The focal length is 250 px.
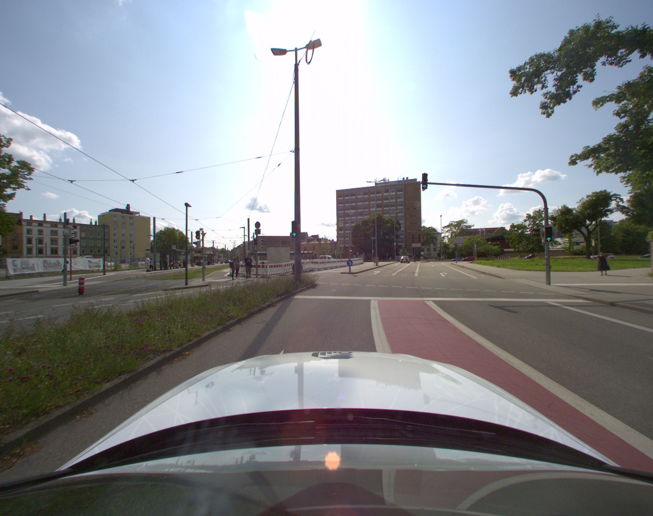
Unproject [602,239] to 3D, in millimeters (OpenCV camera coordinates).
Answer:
(80370, -5436, 72167)

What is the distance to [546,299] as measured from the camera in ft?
29.7

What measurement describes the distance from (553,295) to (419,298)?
18.7ft

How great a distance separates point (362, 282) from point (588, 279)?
44.9 feet

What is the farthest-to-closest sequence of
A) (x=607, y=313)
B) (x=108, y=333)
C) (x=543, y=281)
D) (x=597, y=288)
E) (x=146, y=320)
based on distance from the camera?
(x=543, y=281) > (x=597, y=288) > (x=607, y=313) > (x=146, y=320) > (x=108, y=333)

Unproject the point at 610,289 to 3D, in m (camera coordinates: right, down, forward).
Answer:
(12.33, 1.36, 10.79)

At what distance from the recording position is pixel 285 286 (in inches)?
380

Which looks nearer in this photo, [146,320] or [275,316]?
[146,320]

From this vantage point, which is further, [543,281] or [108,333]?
[543,281]

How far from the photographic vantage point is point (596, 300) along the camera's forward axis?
8.86 m

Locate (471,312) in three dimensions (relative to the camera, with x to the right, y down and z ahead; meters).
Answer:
(4.00, 1.48, 6.89)

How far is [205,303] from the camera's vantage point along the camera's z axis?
6.46m

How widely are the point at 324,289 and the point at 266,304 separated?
4.59 m

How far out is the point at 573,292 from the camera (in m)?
10.6

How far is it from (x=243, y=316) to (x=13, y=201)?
51.9 meters

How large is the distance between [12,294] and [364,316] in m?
16.2

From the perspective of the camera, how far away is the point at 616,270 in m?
20.6

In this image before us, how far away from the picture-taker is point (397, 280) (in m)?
16.1

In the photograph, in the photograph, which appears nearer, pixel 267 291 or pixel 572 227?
pixel 267 291

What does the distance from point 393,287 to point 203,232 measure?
531 inches

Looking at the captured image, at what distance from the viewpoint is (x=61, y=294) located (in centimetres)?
1225

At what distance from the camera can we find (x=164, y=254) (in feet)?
116

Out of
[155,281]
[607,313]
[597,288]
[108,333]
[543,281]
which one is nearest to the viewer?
[108,333]
